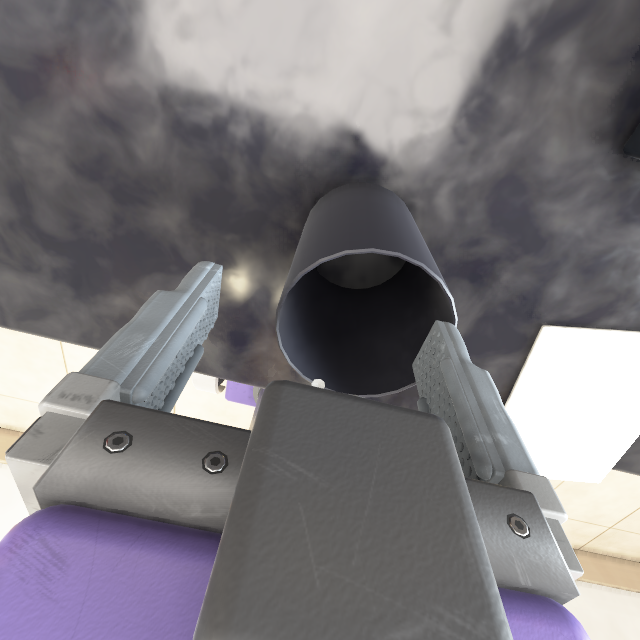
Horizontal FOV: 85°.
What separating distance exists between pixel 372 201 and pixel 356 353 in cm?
9.7

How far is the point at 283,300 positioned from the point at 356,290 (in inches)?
5.68

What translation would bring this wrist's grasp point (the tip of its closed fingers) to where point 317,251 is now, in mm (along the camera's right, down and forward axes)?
(-3, -32, 7)

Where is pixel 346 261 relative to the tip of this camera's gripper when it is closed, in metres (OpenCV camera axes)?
(0.020, -0.048, 0.131)

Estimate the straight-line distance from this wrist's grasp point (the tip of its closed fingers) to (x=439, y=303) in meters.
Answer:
0.074

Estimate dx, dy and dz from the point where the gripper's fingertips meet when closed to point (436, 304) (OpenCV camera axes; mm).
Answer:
(65, -8, 42)

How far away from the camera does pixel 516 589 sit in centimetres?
6.1

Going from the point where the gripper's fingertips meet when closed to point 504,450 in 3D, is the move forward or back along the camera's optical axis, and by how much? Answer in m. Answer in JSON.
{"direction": "back", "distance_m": 0.060}

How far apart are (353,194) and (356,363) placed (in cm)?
11.1

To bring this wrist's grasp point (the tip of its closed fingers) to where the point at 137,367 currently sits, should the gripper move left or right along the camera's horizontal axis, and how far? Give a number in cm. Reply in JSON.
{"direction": "left", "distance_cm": 5.0}

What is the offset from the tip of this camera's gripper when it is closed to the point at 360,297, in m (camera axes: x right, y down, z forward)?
(0.032, -0.018, 0.132)

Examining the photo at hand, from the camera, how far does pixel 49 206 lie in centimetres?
28.5

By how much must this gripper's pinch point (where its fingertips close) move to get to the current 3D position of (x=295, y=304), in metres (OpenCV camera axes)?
(-0.018, -0.009, 0.063)

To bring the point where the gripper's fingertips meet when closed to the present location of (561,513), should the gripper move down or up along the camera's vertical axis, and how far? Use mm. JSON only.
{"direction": "down", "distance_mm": 48}

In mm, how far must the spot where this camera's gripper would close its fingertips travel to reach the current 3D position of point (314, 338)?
68

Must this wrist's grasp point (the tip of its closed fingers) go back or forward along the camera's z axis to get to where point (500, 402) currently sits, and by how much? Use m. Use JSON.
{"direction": "back", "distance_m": 0.042}

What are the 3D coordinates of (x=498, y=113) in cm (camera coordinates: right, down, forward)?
(11.7, -13.5, 22.8)

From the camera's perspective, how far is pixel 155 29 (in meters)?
0.217

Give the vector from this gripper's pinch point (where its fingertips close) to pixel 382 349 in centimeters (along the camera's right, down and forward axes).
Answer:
(3.9, 2.0, 6.8)

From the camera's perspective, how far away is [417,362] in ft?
0.529
